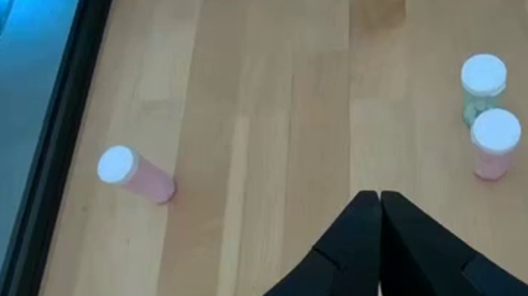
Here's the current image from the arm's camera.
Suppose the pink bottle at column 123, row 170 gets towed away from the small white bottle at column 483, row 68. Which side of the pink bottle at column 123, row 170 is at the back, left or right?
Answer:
Right.
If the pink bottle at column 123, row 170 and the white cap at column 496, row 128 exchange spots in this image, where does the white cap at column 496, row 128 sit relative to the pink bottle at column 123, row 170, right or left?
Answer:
Left.
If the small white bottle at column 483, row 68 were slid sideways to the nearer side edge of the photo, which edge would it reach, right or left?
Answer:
Right.
